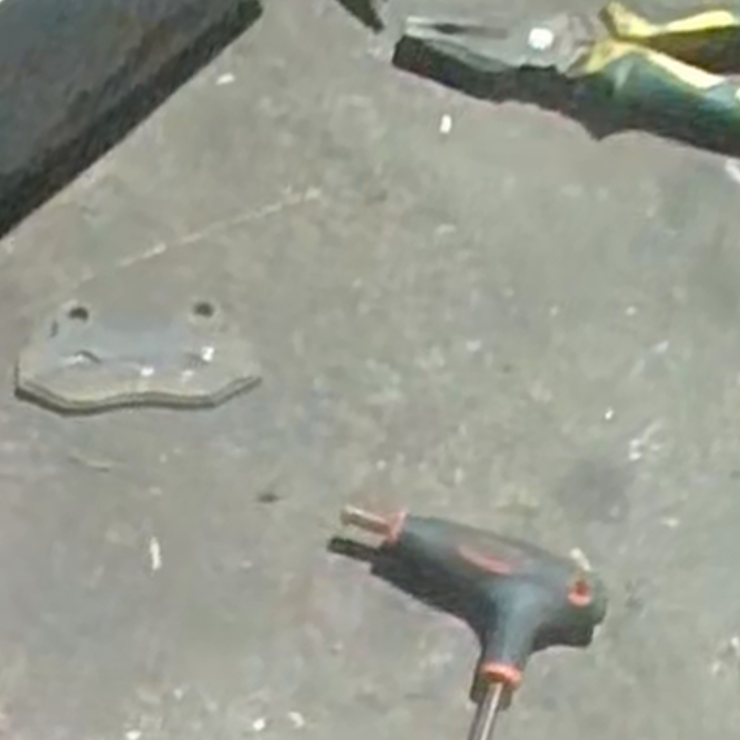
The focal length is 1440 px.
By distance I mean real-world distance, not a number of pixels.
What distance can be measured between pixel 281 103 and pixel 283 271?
0.224 feet

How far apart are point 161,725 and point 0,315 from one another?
0.488 feet

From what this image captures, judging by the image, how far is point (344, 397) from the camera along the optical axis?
45.3 centimetres

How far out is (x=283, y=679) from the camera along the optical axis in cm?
40.2

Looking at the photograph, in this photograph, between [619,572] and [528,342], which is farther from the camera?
[528,342]

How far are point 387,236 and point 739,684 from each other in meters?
0.184

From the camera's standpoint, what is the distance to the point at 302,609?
0.414 m

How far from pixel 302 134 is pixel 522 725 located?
8.65 inches

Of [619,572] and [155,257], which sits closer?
[619,572]

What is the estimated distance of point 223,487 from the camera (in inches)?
17.11

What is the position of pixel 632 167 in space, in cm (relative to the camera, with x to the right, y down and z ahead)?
(9.1, -7.0, 50.2)

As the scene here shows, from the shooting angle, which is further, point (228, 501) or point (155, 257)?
point (155, 257)

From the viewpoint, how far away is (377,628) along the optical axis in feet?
1.355

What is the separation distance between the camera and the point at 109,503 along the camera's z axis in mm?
430

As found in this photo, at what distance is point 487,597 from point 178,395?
0.385 feet

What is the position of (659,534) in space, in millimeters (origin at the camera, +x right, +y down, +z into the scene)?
(88, 50, 434)

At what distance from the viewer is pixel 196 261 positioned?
0.479 meters

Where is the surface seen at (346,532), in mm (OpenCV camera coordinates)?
(-7, 48, 423)

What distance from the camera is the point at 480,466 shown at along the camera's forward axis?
1.455 ft

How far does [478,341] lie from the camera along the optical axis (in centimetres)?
46.9

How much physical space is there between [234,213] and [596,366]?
0.131m
